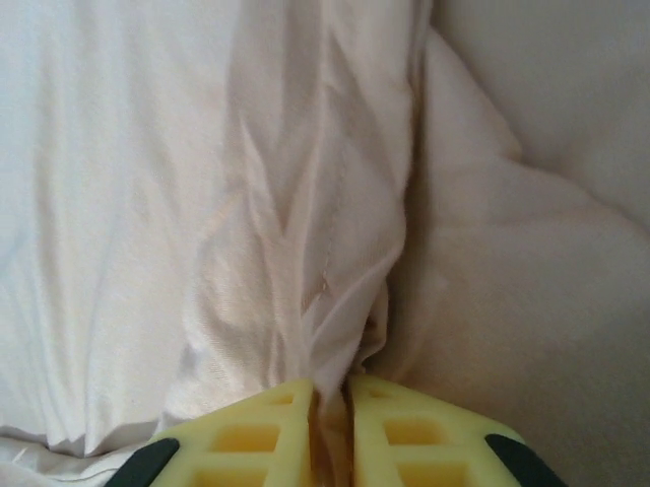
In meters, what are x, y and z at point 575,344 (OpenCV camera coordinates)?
(0.048, 0.019, 0.075)

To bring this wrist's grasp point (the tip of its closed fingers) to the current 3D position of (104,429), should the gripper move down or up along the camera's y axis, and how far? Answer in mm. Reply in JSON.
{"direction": "down", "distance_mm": 49}

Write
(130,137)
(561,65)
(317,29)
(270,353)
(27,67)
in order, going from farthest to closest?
1. (27,67)
2. (130,137)
3. (270,353)
4. (317,29)
5. (561,65)

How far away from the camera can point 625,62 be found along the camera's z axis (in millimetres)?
62

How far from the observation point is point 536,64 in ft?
0.224

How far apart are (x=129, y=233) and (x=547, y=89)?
132 mm

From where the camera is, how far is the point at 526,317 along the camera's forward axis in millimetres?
79

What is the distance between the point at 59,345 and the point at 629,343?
221 mm

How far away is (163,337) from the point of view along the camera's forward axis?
146 millimetres

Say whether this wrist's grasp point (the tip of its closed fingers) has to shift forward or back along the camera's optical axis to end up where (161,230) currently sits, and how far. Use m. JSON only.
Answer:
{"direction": "forward", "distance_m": 0.038}

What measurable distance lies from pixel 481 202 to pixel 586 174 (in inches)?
0.71

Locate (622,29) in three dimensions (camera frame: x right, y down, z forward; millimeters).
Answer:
(46, -34, 62)

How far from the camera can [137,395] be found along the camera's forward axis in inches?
6.36

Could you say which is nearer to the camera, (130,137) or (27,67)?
(130,137)

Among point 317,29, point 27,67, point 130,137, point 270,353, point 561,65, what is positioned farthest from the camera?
point 27,67

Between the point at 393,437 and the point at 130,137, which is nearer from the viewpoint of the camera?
the point at 393,437

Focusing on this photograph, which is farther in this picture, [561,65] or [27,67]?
[27,67]

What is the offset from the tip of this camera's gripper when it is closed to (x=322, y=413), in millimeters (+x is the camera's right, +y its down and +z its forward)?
(-2, -2, -14)

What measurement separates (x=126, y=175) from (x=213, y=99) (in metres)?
0.050

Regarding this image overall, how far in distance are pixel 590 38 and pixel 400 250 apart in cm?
4.9

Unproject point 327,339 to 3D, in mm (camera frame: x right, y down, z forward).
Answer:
(0, 20, 83)

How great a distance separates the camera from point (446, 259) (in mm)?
85

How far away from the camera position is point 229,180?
0.108 m

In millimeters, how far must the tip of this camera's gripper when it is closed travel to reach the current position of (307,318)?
19

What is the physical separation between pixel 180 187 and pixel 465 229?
0.283 ft

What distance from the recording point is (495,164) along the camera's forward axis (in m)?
0.075

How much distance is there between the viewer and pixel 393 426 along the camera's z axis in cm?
7.1
